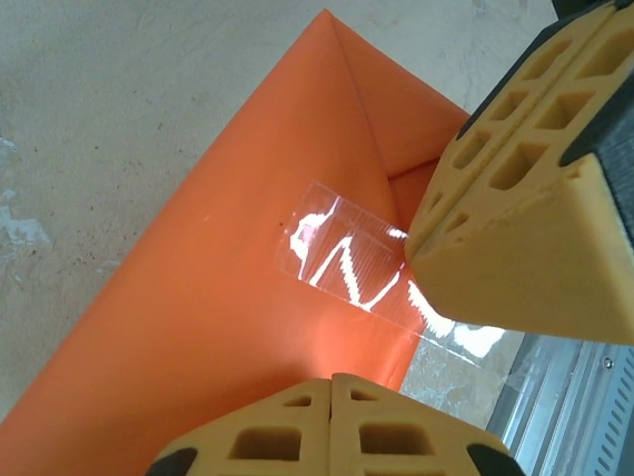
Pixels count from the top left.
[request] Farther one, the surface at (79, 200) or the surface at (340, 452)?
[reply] surface at (79, 200)
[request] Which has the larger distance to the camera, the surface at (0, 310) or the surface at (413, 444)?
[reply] surface at (0, 310)
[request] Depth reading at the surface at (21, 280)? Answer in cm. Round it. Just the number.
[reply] 20
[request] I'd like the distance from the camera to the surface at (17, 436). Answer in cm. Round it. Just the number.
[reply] 7
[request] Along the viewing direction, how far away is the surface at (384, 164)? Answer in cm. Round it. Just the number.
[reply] 11
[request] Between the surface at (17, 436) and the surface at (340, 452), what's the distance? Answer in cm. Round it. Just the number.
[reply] 5
